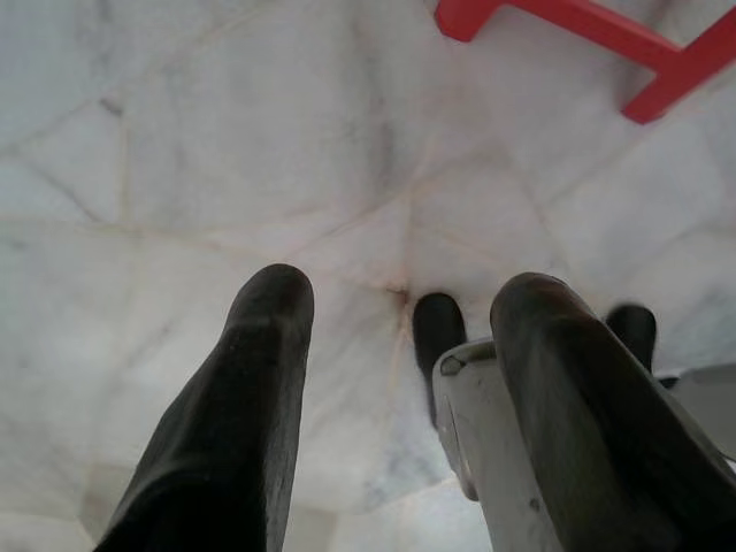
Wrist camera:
<question>In this picture, how far from the camera is pixel (125, 457)? Tell me briefly.</question>
<answer>Roughly 62.8 centimeters from the viewpoint.</answer>
<question>How much is the distance from pixel (581, 254) to pixel (125, 457)? Tell me briefly.</question>
<answer>Roughly 68.1 centimeters.</answer>
<question>distance camera pixel (102, 123)
Tell me briefly.</question>
<answer>Somewhere near 61.5 centimeters.</answer>
<question>Check: pixel (581, 254) nearer than 93 centimeters to camera?</question>
<answer>yes</answer>
<question>What's the z-distance of pixel (409, 121) from the camera? Tell me briefly.</question>
<answer>About 62.7 centimeters from the camera.</answer>
<question>does pixel (320, 431) sit further than 80 centimeters away from the lens</question>
<answer>no</answer>
<question>What's the distance from my viewpoint to pixel (376, 158)? Tell me briefly.</question>
<answer>About 62.7 centimeters.</answer>
<question>So how far away from us is pixel (634, 366) in this picture? Tell me briefly.</question>
<answer>Somewhere near 6.8 centimeters.</answer>
